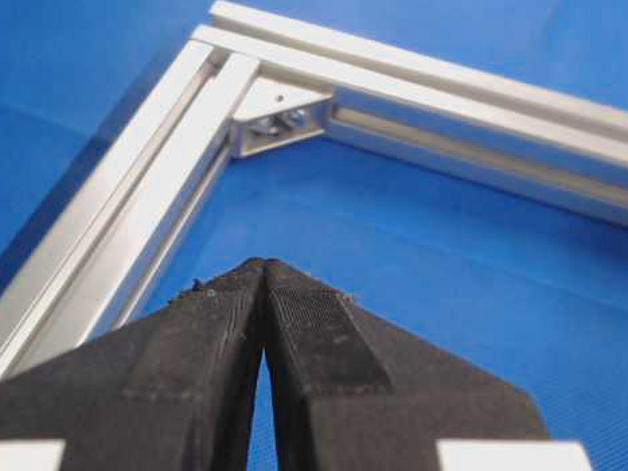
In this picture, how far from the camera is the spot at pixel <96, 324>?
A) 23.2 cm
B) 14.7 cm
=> A
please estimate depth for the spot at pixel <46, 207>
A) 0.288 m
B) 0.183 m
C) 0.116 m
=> A
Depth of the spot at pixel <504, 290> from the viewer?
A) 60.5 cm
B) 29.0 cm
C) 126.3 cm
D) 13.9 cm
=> B
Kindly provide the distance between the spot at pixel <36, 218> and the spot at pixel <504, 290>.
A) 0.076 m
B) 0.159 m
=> B
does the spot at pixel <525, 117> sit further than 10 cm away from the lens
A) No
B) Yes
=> B
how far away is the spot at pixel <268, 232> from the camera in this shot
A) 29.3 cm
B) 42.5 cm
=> A
